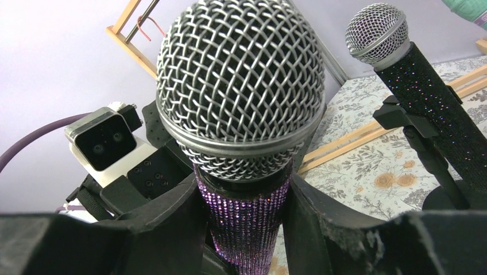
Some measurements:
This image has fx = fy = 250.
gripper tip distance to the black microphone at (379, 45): 16.5 cm
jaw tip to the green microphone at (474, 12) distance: 29.3 cm
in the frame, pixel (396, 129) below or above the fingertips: above
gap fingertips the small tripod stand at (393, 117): 22.6 cm
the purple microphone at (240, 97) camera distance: 6.6 cm
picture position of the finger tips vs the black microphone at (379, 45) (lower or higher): lower
